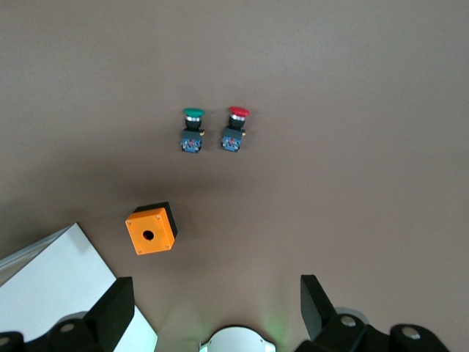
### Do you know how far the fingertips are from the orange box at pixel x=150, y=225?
The orange box is located 0.412 m from the end effector's fingertips.

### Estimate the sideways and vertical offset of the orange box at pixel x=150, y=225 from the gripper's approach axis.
In the gripper frame, pointing the fingers straight at the orange box at pixel x=150, y=225 calls for a shift of 0.150 m left and 0.077 m down.

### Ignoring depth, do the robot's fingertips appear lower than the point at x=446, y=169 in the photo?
Yes.

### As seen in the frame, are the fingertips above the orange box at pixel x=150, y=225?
No.

